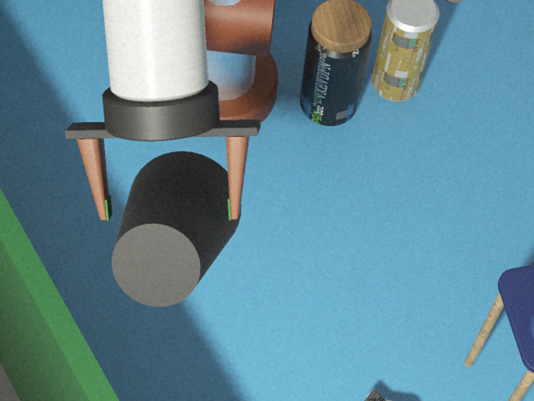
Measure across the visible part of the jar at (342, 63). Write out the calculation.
Real span ≈ 6.1 cm
Edges: (304, 58), (365, 66)
Apparent span = √((365 - 304)² + (66 - 58)²) = 62 px
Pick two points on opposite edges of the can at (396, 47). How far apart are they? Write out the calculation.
Real span ≈ 5.2 cm
Edges: (378, 43), (428, 54)
Apparent span = √((428 - 378)² + (54 - 43)²) = 51 px
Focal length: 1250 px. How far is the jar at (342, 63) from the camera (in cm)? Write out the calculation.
Distance from the camera = focal length · real span / apparent span = 1250 · 6.1 / 62 = 123.0 cm
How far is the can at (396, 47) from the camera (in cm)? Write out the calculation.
Distance from the camera = focal length · real span / apparent span = 1250 · 5.2 / 51 = 127.5 cm
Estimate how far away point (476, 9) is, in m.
1.419
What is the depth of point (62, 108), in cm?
133.2
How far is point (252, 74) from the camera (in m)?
1.297
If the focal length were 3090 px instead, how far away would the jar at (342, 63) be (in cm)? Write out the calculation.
Distance from the camera = focal length · real span / apparent span = 3090 · 6.1 / 62 = 304.0 cm
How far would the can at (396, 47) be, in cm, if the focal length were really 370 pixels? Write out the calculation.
Distance from the camera = focal length · real span / apparent span = 370 · 5.2 / 51 = 37.7 cm
